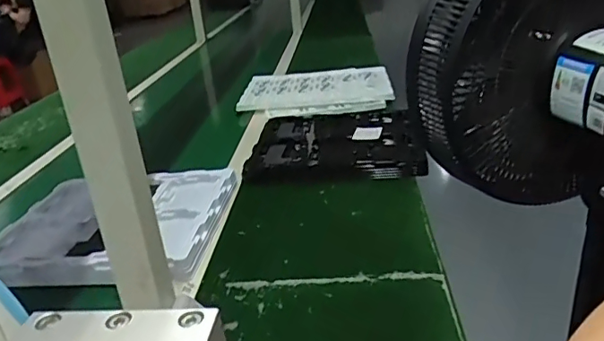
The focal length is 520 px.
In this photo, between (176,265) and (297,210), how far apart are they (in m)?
0.21

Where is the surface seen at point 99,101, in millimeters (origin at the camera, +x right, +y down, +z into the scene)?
(-167, -56, 424)

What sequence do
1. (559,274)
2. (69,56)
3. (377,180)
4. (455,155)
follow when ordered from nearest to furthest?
(69,56) < (455,155) < (559,274) < (377,180)

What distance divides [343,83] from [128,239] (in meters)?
0.96

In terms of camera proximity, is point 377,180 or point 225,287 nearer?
point 225,287

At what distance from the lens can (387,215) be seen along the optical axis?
777 mm

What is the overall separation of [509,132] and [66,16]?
454 mm

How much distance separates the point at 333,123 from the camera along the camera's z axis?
1.01 meters

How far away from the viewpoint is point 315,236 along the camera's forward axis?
714mm

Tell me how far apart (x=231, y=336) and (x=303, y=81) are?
93.5 cm

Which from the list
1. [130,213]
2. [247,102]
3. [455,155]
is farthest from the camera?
[247,102]

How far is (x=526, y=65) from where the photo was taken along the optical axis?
61.9 cm

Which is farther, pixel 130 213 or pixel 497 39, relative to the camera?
pixel 497 39

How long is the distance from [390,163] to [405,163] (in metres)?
0.03

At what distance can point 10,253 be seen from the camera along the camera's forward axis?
712 mm

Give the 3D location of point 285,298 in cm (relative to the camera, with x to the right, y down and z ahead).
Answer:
(-1.9, 14.5, 58.6)

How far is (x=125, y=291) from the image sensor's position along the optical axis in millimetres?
493

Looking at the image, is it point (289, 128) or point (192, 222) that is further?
point (289, 128)

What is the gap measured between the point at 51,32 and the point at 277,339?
1.168 ft

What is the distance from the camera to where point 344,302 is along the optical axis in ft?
1.90

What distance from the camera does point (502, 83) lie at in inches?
23.68

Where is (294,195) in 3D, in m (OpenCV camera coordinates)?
(-0.012, 0.039, 0.821)

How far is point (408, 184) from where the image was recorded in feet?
2.76
